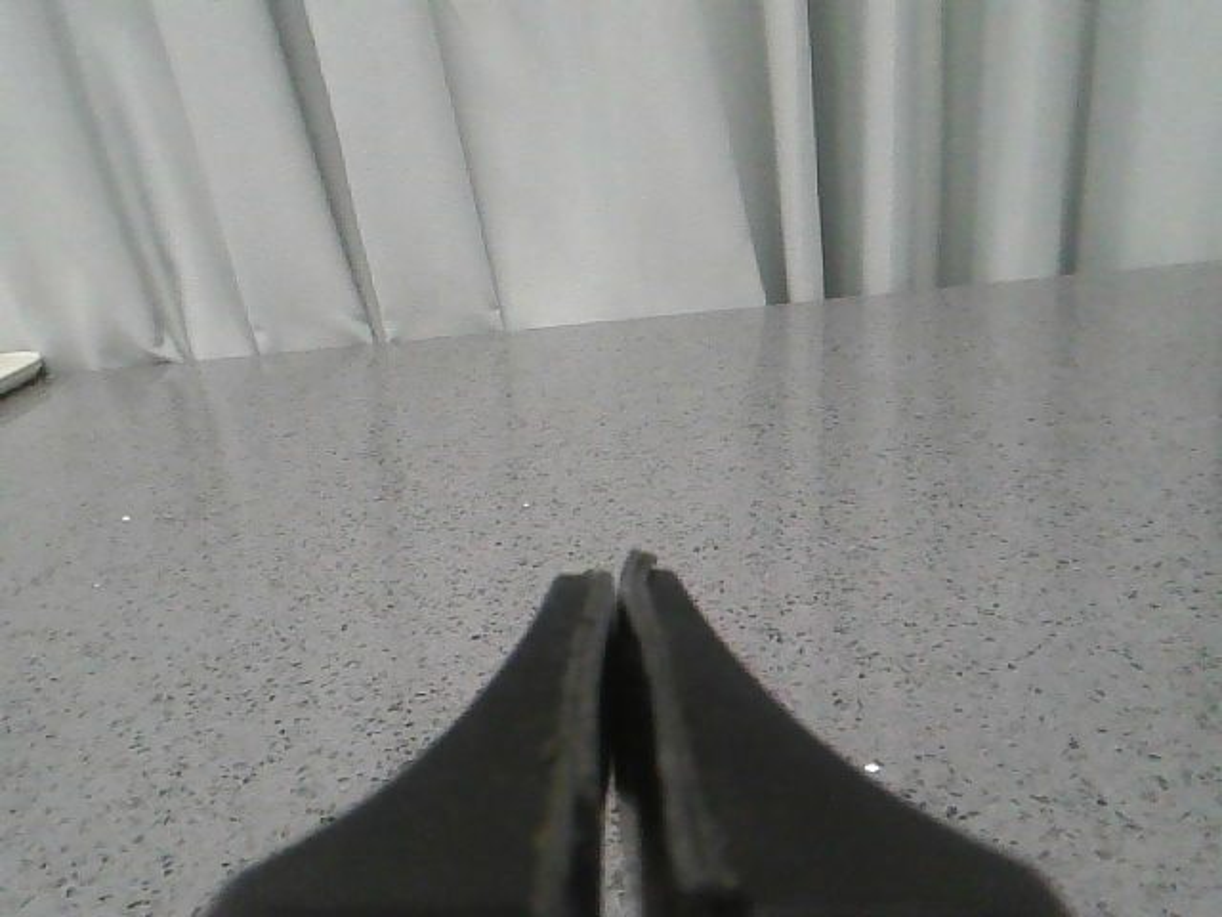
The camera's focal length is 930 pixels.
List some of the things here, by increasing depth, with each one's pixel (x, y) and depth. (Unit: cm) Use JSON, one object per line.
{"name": "white curtain", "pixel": [180, 180], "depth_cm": 66.0}
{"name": "white plate", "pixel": [16, 367], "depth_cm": 68.3}

